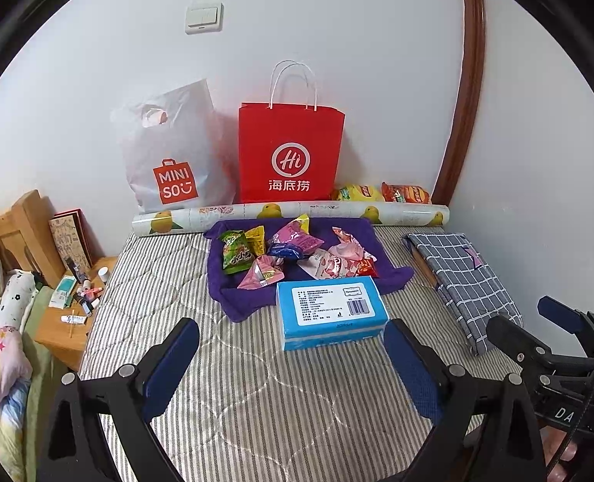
proximity winner the point at x=355, y=294 vs the point at x=168, y=173	point at x=355, y=294
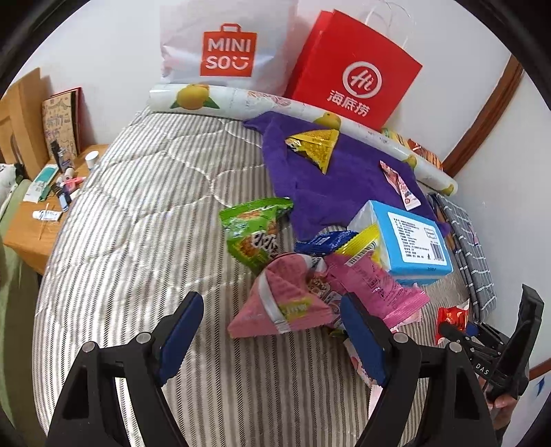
proximity winner the point at x=433, y=328 vs the point at x=430, y=372	point at x=430, y=372
